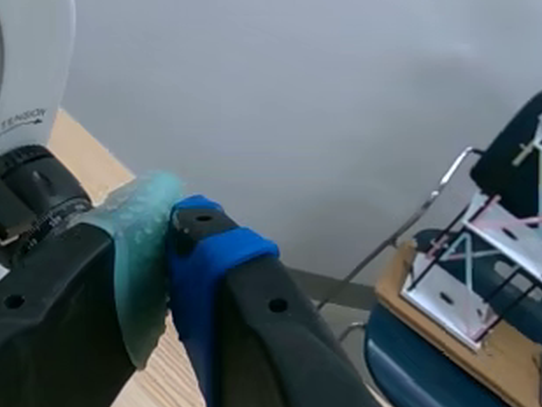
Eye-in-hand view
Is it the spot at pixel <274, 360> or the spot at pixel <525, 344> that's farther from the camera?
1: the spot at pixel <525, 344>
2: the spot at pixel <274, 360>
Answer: 1
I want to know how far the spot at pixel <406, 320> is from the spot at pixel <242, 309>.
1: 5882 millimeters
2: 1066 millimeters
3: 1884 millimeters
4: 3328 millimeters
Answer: 2
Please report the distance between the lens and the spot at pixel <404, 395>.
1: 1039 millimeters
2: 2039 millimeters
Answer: 1
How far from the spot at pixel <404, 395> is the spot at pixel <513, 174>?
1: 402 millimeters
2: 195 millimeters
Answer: 1
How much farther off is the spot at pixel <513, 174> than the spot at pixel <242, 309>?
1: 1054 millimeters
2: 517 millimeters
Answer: 1
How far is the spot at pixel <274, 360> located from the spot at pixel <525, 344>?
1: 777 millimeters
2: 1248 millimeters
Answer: 2
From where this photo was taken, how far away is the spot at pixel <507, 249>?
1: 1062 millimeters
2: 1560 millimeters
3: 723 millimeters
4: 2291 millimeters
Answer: 1
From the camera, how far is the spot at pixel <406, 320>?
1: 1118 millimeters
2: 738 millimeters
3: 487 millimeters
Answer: 1
